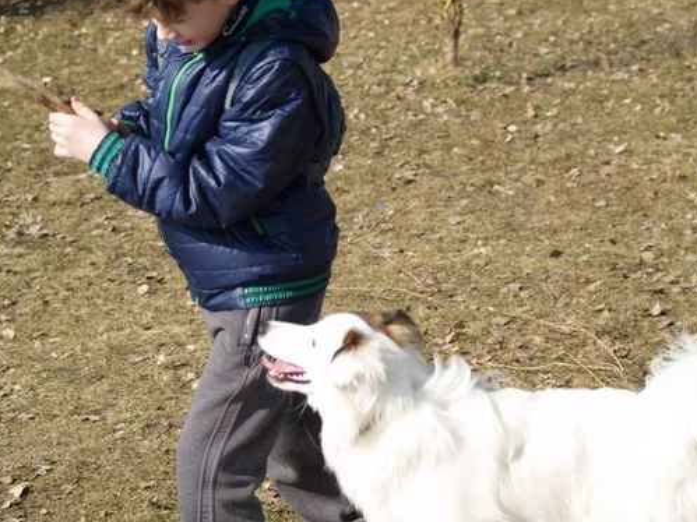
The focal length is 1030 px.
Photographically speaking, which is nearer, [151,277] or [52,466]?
[52,466]

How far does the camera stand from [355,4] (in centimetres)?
1250

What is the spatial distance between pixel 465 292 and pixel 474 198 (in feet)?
5.09

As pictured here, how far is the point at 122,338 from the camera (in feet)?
19.3

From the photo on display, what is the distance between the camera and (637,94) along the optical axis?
9.44 m

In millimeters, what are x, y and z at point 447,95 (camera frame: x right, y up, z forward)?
(933, 1557, 9638)

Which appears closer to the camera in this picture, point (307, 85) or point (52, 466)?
point (307, 85)

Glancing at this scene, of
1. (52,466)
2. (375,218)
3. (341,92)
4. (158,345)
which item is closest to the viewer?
(52,466)

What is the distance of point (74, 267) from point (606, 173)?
401 cm

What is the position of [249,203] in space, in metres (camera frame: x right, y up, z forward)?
(-0.29, 0.17, 2.96)

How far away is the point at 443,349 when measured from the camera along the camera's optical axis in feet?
18.2

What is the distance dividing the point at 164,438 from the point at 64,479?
1.64 feet

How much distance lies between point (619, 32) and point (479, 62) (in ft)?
5.91

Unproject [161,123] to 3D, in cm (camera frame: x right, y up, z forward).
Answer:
(-58, 42, 316)

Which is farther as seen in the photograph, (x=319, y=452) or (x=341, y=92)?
(x=341, y=92)

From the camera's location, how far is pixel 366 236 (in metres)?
7.05

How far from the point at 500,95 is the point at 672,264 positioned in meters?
3.60

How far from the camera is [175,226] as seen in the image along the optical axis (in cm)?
316

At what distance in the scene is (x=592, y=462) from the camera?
321 centimetres

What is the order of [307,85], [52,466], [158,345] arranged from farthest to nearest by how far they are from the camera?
[158,345]
[52,466]
[307,85]

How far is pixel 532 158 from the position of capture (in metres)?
8.24

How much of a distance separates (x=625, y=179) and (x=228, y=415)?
5.30 m

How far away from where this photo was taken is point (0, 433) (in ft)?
16.3
